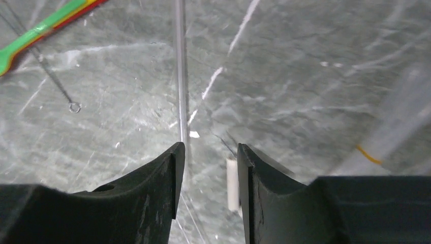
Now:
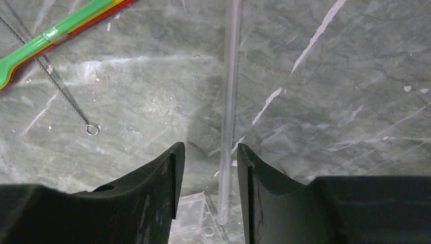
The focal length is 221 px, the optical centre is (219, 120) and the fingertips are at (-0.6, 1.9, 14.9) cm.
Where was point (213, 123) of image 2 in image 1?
[171, 98]
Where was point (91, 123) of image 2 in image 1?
[73, 102]
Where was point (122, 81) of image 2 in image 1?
[97, 65]
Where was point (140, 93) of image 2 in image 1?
[111, 75]
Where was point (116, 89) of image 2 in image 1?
[92, 72]
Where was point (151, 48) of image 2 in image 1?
[118, 38]
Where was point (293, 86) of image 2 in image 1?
[231, 64]
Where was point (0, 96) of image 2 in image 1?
[2, 82]
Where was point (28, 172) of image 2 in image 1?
[23, 148]
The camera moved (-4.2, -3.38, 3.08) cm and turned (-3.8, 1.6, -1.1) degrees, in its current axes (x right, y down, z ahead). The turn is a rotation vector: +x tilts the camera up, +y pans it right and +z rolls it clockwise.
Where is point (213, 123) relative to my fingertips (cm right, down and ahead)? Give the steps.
Match in image 1: (171, 98)
Lens distortion: small
Without the rotation = (171, 98) rotated by (3.8, -1.6, 1.1) degrees = (165, 82)
Shift in x = 165 - 213 = -48 px
Pixels from centre = 165 - 219 = -54 px
Depth = (focal length * move right - pixels from centre * move ahead) / shift = (221 * (-4.2) - (-54) * 3.08) / (-48) = (-928.2 - (-166.32)) / (-48) = -761.88 / (-48) = 15.9 cm
Right of the camera = (x - centre x) * depth / focal length = (213 - 219) * 15.9 / 221 = -0.4 cm
Down from the camera = (y - centre y) * depth / focal length = (123 - 120) * 15.9 / 221 = 0.2 cm
Offset = (right, down, depth) - fingertips = (-0.4, 0.2, 15.9) - (-0.6, 1.9, 14.9) = (0.2, -1.7, 1.0) cm
Would closing now pinch that exact spot? no
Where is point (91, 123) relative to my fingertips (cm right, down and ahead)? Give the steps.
Match in image 1: (73, 102)
Lens distortion: small
Without the rotation = (73, 102) rotated by (3.8, -1.6, 1.1) degrees = (63, 84)
Shift in y = 84 - 123 = -39 px
Pixels from centre = 84 - 120 = -36 px
Depth = (focal length * move down - pixels from centre * move ahead) / shift = (221 * (-3.38) - (-36) * 3.08) / (-39) = (-746.98 - (-110.88)) / (-39) = -636.1 / (-39) = 16.3 cm
Right of the camera = (x - centre x) * depth / focal length = (91 - 219) * 16.3 / 221 = -9.4 cm
Down from the camera = (y - centre y) * depth / focal length = (123 - 120) * 16.3 / 221 = 0.2 cm
Offset = (right, down, depth) - fingertips = (-9.4, 0.2, 16.3) - (-0.6, 1.9, 14.9) = (-8.8, -1.7, 1.4) cm
Would closing now pinch that exact spot? no
